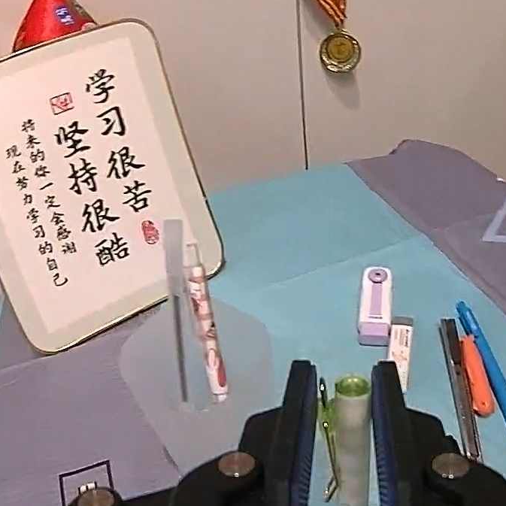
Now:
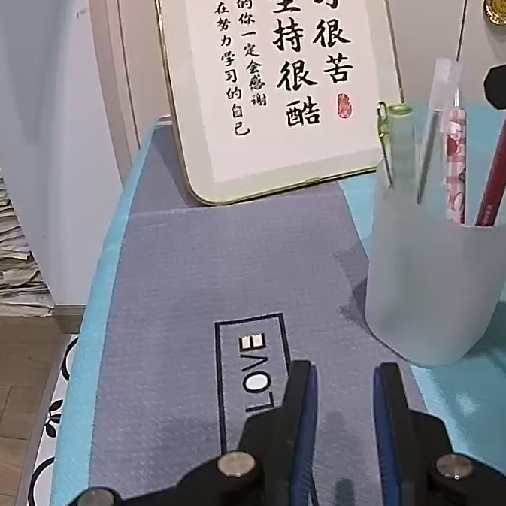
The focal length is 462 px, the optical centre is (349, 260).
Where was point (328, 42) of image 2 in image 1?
[123, 172]
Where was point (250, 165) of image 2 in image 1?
[75, 310]
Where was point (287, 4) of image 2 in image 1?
[77, 145]
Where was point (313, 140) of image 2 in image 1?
[127, 274]
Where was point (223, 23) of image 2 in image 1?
[22, 182]
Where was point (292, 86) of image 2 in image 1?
[96, 226]
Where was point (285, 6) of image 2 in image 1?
[75, 148]
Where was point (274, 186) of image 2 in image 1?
[102, 325]
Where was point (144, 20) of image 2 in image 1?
out of view
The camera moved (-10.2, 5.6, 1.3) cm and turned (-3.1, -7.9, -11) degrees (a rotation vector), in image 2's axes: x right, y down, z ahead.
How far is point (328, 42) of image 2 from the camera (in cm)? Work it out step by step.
In image 1: (123, 172)
Lens distortion: too large to triangulate
Depth by eye ~ 34.2 cm
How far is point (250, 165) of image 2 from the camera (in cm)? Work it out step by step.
In image 1: (75, 310)
Lens distortion: too large to triangulate
Depth by eye ~ 33.9 cm
